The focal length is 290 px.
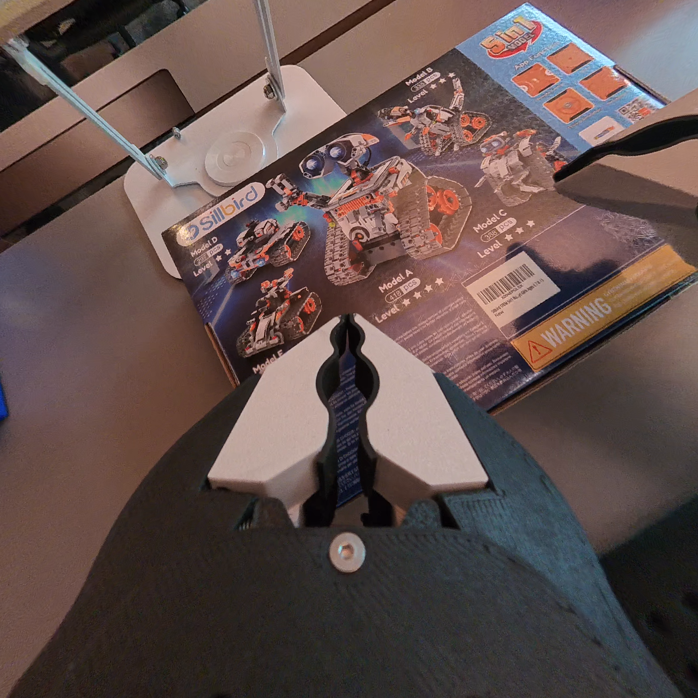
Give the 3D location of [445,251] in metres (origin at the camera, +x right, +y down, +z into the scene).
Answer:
(0.058, -0.059, 0.177)

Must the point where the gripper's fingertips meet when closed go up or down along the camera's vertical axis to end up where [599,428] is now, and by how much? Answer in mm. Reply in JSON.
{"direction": "down", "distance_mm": 68}

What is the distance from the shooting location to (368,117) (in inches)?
8.28

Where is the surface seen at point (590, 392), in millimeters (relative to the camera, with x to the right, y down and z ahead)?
(165, 29, 200)

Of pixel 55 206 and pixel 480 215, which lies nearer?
pixel 480 215

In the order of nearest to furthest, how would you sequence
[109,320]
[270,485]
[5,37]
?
[270,485] → [5,37] → [109,320]

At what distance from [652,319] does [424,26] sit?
1.153 ft

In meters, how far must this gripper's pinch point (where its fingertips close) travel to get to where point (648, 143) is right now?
0.138

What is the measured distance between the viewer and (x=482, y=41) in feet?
0.695

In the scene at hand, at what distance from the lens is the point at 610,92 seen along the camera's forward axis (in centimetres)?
18.6

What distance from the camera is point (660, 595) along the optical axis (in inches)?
6.13

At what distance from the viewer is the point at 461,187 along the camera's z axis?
18.5 cm

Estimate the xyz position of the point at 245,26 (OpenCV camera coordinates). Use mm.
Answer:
(-121, -377, 342)

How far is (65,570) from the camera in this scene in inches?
8.90

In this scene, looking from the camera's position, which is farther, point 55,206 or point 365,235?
point 55,206

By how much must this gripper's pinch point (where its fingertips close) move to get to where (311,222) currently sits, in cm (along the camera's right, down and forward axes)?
(-2.5, -6.9, 4.5)

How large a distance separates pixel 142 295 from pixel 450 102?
0.985 ft

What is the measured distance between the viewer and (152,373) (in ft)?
0.839

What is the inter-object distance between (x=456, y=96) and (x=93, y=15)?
1366mm

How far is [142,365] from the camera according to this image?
10.19 inches

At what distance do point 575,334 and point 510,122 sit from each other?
0.146 metres

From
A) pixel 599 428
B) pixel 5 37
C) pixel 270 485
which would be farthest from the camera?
pixel 599 428

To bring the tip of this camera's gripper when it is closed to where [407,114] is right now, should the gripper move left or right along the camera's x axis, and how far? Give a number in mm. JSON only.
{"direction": "right", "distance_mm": 41}

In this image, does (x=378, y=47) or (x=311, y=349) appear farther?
(x=378, y=47)

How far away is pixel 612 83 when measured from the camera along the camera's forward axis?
0.617ft

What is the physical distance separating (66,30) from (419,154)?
55.84 inches

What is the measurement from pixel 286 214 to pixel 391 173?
76 millimetres
